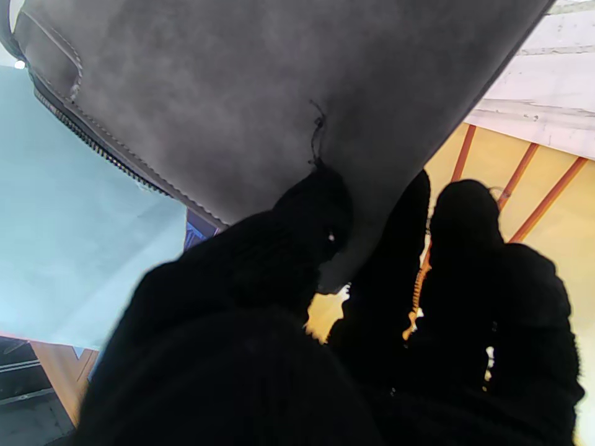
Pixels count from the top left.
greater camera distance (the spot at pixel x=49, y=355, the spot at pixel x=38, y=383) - the spot at pixel x=38, y=383
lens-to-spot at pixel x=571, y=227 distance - 409 mm
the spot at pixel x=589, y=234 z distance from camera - 397 mm
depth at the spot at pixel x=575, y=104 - 310 mm
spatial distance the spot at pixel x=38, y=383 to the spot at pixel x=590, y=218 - 3695 mm
